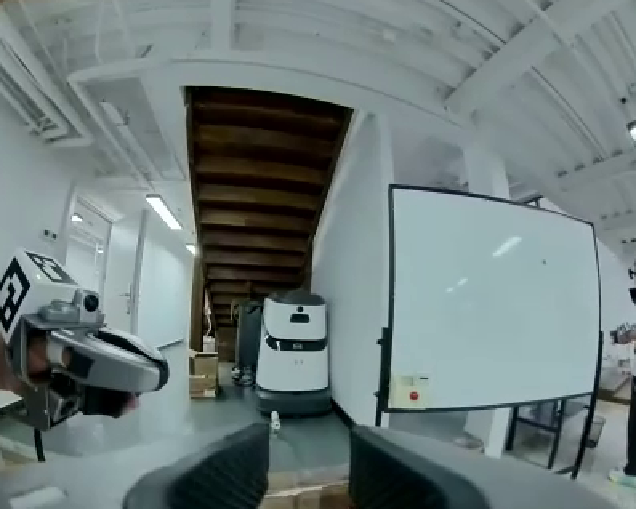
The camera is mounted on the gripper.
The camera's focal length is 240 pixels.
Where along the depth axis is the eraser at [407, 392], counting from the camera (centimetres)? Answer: 69.0 centimetres
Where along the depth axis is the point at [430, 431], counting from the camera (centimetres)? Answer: 154.4 centimetres
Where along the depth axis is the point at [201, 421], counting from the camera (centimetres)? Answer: 147.5 centimetres
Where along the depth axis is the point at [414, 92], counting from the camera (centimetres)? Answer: 161.5 centimetres
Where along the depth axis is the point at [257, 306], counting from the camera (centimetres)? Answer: 270.9 centimetres
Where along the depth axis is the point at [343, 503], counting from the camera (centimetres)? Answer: 85.7 centimetres
